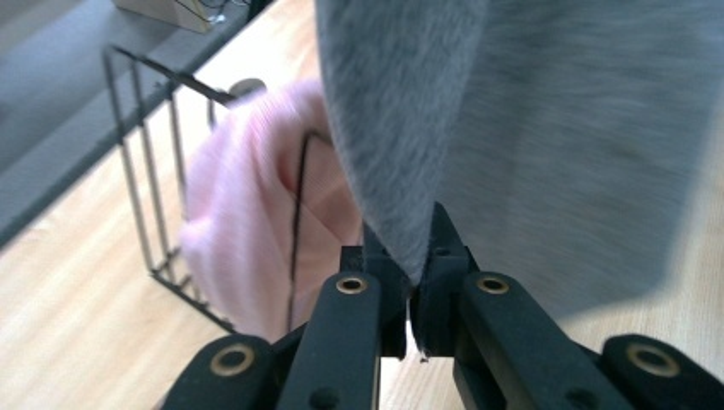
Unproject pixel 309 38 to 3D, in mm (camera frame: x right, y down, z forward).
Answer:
(-71, -225, 498)

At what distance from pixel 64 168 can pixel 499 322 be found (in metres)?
1.527

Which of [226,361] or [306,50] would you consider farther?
[306,50]

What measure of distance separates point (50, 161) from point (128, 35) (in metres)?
0.675

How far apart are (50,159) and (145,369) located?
1.308 m

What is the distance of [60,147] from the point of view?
125.3 cm

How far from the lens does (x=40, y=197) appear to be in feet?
3.783

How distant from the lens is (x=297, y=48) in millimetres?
488

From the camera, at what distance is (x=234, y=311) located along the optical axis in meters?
0.194

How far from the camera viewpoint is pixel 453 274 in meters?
0.079

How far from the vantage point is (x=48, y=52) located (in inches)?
60.57

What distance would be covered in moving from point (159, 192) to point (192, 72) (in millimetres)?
1216

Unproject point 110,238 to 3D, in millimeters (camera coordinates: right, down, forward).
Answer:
(-249, 33, 363)

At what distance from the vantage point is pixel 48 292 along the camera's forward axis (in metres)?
0.338

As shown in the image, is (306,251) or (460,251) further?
(306,251)

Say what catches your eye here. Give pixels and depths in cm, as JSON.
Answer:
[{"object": "pink cloth", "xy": [246, 238], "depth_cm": 16.0}]

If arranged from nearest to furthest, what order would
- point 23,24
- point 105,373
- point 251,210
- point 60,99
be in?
point 251,210
point 105,373
point 23,24
point 60,99

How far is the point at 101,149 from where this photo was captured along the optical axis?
1.235 metres
